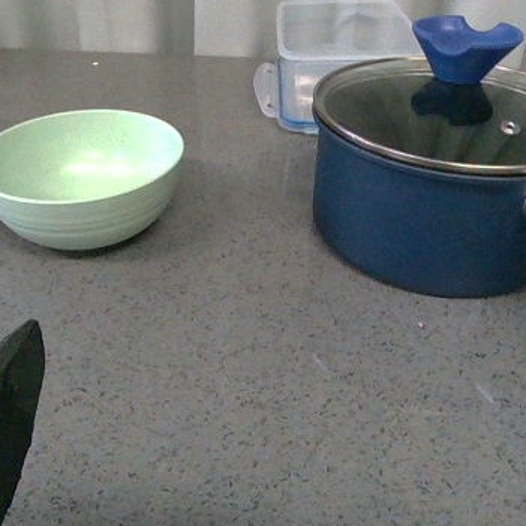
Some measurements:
If the blue knob slid straight away from the gripper, which way would it move across this image, left or right? -> Right
With pixel x growing to the right, is the gripper's x-coordinate smaller or larger than the blue knob's in the camera image? -> Smaller
